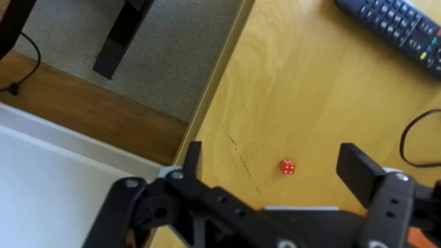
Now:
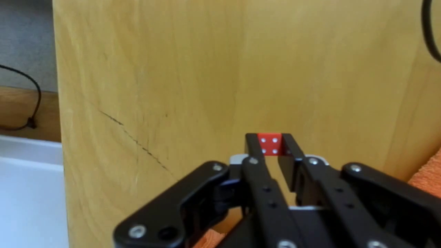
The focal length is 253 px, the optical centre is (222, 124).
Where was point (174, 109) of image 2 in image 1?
[269, 144]
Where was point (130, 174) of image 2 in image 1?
[227, 174]
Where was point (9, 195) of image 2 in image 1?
out of view
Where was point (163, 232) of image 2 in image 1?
on the gripper
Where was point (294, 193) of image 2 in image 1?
on the gripper
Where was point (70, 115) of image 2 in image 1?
[207, 131]
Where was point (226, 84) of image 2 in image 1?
[301, 138]
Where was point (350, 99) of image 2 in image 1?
hidden
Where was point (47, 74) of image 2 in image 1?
[52, 48]
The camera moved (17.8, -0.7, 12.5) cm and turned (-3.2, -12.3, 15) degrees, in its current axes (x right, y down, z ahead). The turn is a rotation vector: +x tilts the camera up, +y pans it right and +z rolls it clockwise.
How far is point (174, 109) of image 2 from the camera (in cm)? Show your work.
Match in image 1: (269, 144)
Lens distortion: small
Without the rotation = (269, 144) rotated by (3.2, 12.3, -15) degrees = (330, 110)
Disparity in x = 330 - 174 = 156 px
Pixels from centre = 330 - 222 = 108 px
Depth = (focal length × move right - pixels from centre × move ahead) / disparity = (253 × 17.8 - 108 × 12.5) / 156 = (4503.4 - 1350) / 156 = 3153.4 / 156 = 20.2 cm
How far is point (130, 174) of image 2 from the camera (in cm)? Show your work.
Match in image 1: (227, 174)
Lens distortion: small
Without the rotation = (227, 174) rotated by (3.2, 12.3, -15) degrees = (293, 151)
Disparity in x = 293 - 130 = 163 px
Pixels from centre = 293 - 222 = 71 px
Depth = (focal length × move right - pixels from centre × move ahead) / disparity = (253 × 17.8 - 71 × 12.5) / 163 = (4503.4 - 887.5) / 163 = 3615.9 / 163 = 22.2 cm
